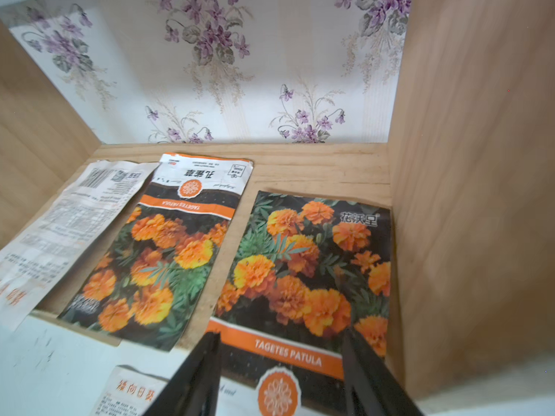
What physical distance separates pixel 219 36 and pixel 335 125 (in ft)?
0.716

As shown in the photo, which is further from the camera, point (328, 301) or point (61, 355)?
point (61, 355)

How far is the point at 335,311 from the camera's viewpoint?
15.9cm

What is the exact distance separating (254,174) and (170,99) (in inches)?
10.09

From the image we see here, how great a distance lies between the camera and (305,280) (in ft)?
0.570

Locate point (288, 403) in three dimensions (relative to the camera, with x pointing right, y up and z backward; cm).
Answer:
(0.6, -9.8, -13.6)

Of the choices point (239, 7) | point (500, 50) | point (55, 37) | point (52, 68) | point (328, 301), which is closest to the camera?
point (500, 50)

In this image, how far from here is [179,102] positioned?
410 millimetres

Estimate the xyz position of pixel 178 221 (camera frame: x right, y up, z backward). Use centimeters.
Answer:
(-8.9, -1.1, -22.5)

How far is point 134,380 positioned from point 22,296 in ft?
0.740

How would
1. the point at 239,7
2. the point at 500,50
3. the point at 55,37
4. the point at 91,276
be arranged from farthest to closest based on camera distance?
1. the point at 55,37
2. the point at 239,7
3. the point at 91,276
4. the point at 500,50

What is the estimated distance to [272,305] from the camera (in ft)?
0.556

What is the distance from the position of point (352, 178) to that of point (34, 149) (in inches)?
13.42

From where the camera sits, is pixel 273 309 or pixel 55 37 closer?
pixel 273 309

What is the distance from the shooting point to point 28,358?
0.409m

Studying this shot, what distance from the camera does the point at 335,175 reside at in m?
0.231

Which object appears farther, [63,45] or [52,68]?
[52,68]

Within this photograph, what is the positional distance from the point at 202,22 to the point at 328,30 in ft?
0.548

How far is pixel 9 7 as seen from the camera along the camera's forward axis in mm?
328

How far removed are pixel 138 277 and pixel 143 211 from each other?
0.068 metres

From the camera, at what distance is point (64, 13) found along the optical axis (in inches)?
12.89

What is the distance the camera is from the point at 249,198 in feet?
0.769

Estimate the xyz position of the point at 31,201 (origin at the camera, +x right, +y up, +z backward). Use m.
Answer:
(-0.271, 0.007, -0.273)
